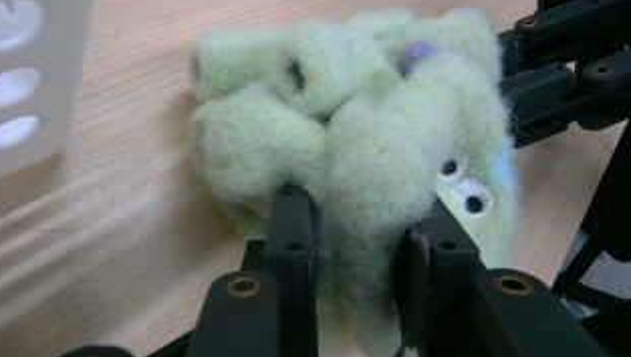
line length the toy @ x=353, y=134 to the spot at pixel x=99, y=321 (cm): 6.8
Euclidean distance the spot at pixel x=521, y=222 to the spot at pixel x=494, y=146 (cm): 11.0
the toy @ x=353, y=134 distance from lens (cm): 8.6
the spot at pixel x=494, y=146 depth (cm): 9.4
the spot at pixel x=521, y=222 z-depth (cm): 18.8
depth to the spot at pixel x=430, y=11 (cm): 22.5
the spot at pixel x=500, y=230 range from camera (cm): 10.0
